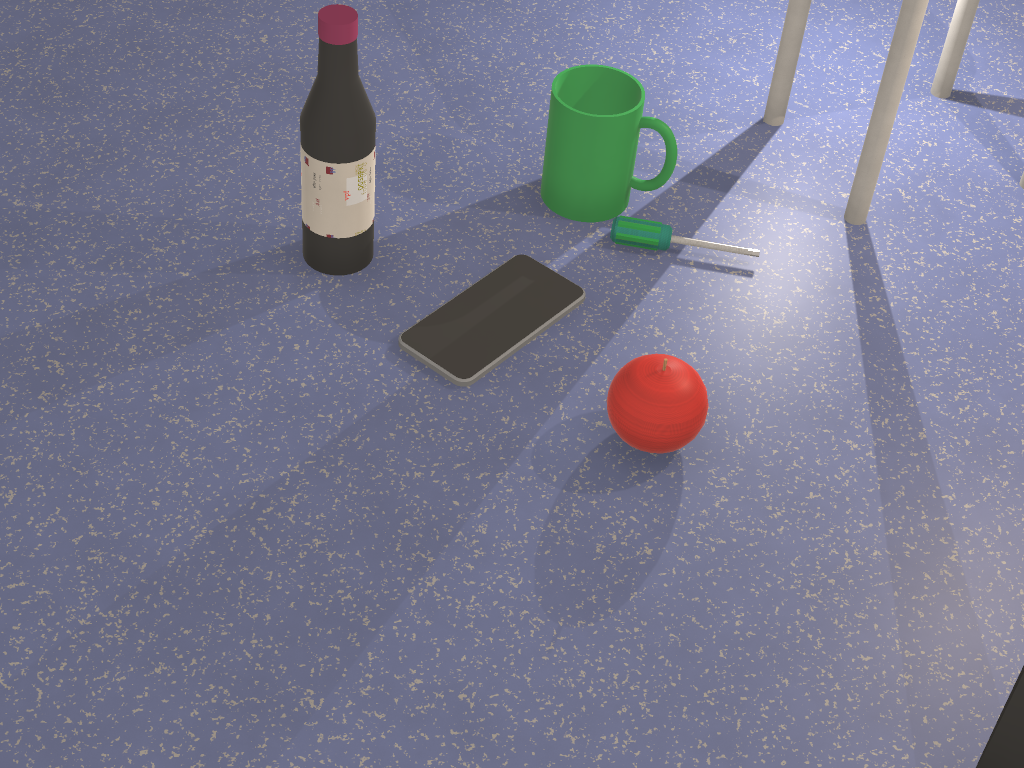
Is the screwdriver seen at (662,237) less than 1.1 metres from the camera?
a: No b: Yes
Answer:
a
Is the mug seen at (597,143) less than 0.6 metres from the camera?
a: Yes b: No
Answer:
b
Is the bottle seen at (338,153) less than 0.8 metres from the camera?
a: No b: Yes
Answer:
a
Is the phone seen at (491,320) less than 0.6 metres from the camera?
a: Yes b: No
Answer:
b
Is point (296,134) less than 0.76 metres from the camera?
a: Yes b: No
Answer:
b
